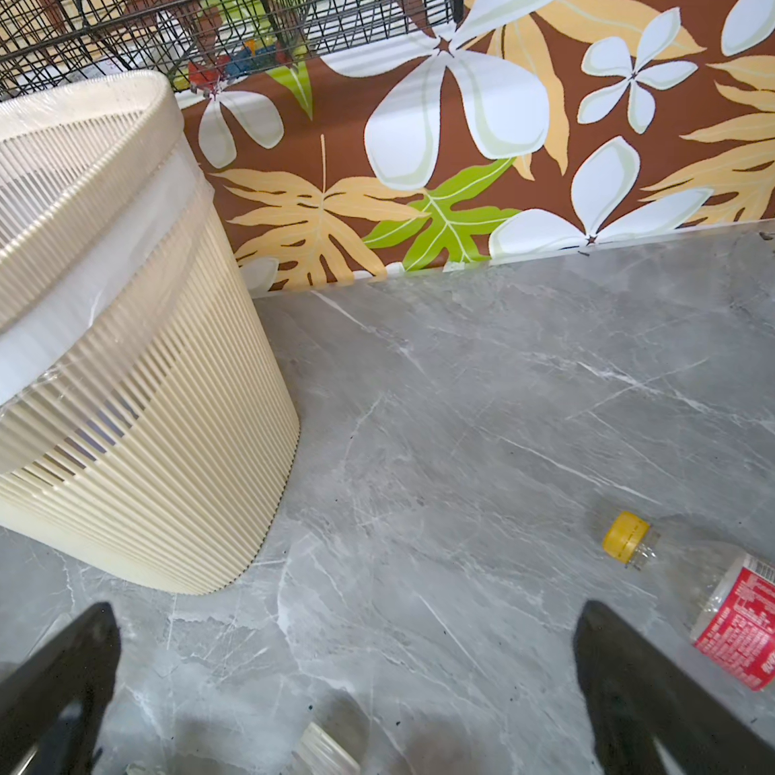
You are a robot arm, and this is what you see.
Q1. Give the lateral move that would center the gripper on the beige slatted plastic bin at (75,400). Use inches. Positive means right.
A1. -4.8

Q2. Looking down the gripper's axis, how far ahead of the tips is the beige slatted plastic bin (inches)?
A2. 4.6

